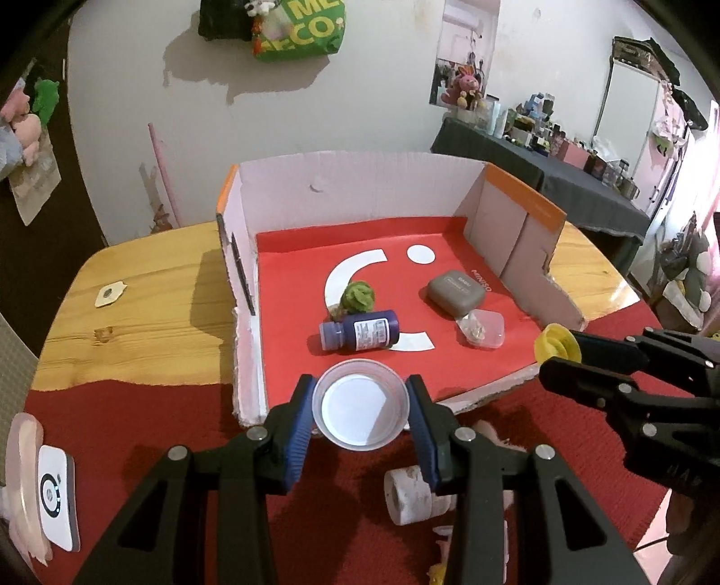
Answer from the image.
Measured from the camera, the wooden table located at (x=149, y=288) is 25 centimetres away.
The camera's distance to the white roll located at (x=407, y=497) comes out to 12 centimetres.
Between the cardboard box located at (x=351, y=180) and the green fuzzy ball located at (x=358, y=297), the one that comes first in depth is the green fuzzy ball.
